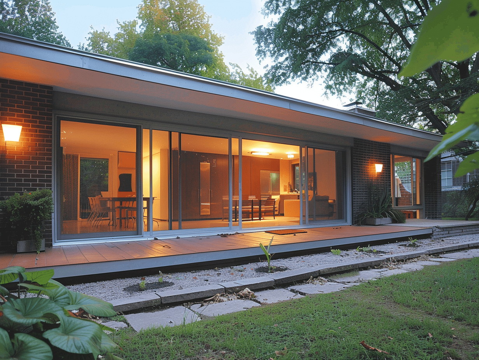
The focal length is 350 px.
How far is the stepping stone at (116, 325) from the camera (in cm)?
256.5
